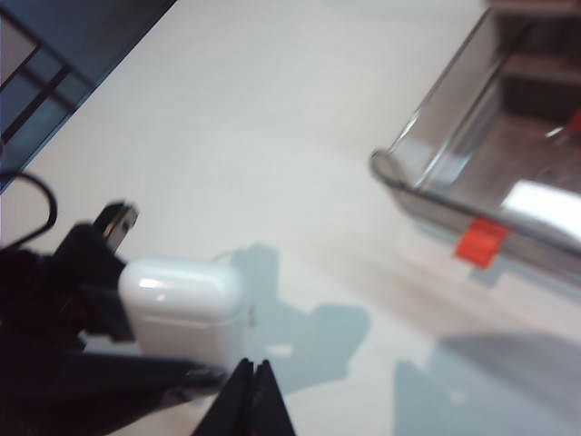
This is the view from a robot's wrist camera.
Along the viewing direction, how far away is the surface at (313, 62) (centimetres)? Roughly 46.4 cm.
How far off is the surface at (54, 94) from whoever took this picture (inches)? Roughly 96.0 in.
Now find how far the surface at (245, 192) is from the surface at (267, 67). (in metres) Roughly 0.185 m.
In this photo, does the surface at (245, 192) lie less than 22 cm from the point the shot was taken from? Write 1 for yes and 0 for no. 0
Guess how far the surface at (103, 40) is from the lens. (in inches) Roughly 104.0 in.
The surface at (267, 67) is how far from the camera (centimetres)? Roughly 50.1 cm.
